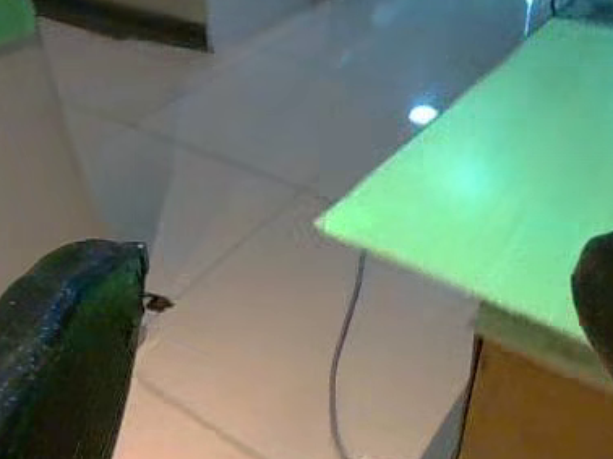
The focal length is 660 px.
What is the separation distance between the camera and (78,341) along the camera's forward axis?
0.245 ft

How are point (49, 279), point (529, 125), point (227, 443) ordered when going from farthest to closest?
point (227, 443) > point (529, 125) > point (49, 279)

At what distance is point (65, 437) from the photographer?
71 mm

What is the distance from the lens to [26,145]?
82.4 centimetres

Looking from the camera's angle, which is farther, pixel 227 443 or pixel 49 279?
pixel 227 443

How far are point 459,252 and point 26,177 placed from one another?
0.639 meters

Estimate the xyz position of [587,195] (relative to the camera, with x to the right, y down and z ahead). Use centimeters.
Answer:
(18.7, -2.3, 43.6)

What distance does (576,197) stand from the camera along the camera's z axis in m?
0.434

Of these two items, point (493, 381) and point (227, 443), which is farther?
point (227, 443)

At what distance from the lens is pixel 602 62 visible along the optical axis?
0.604 meters

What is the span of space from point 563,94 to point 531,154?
0.111 meters

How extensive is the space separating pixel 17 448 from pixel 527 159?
1.498 ft

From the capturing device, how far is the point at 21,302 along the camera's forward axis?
0.075 m

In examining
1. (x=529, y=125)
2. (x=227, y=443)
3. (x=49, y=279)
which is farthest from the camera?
(x=227, y=443)

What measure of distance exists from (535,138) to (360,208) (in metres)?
0.165

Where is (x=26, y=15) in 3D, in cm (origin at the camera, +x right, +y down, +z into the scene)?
(-32.0, -24.5, 74.9)

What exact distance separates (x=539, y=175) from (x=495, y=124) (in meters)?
0.077

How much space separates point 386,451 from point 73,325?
89.8 cm

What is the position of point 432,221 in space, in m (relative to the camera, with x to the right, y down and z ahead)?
(0.079, -0.005, 0.414)

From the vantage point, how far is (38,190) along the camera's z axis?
33.90 inches

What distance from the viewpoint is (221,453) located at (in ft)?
3.016

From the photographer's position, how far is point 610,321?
3.72 inches
